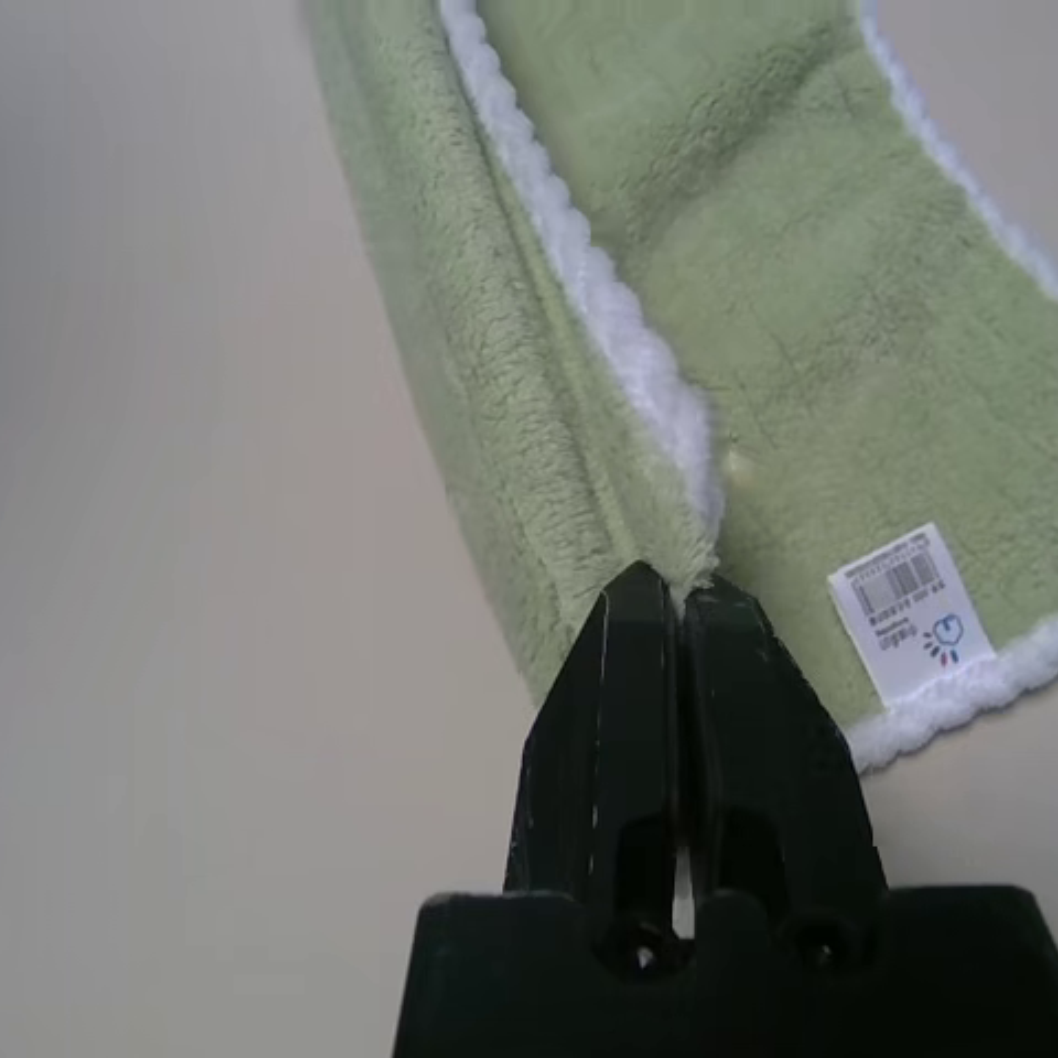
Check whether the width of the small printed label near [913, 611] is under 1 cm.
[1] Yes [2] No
[2] No
